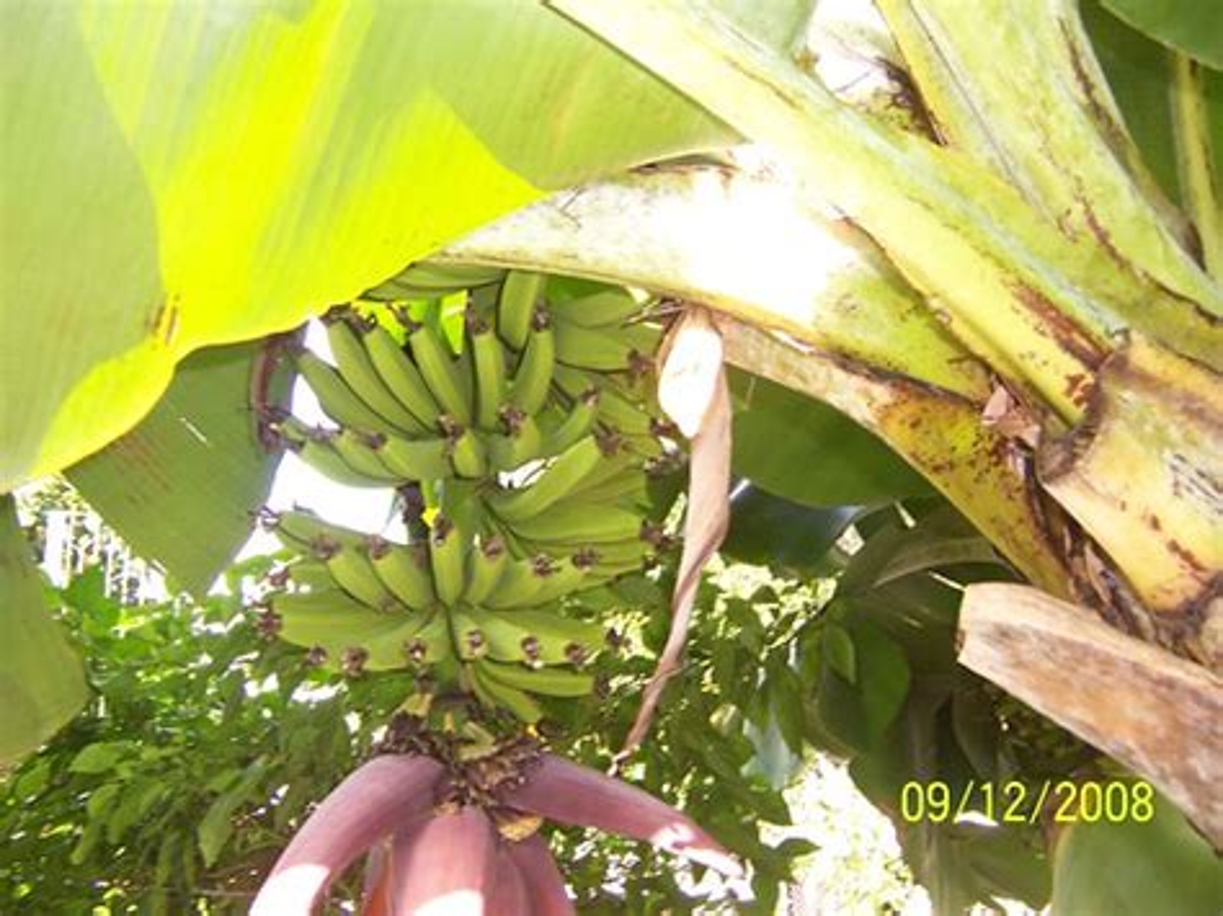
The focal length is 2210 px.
Prompt: distance camera the unripe banana near 434,279
[feet]
Response: Maybe 6.8 ft.

Prompt: Quick one: depth of the green banana near 341,625, in feet?
Response: 6.8 ft, roughly.

Prompt: Please verify whether the lens is less than 4 ft from the banana bunch near 486,481. Answer yes or no.
Response: No.

Prompt: the depth at the green banana leaf near 192,465, in feet?
Response: The depth is 7.3 ft.

Prompt: Report the depth difference of the surface at 272,385 with respect to the surface at 697,187. [feet]
Response: 1.6 ft behind.

Prompt: How far is the surface at 514,403 from me, looking through this camera, in feet?
Response: 7.0 ft or so.

Prompt: The surface at 775,525 — depth, in feet?
Response: Around 9.3 ft.

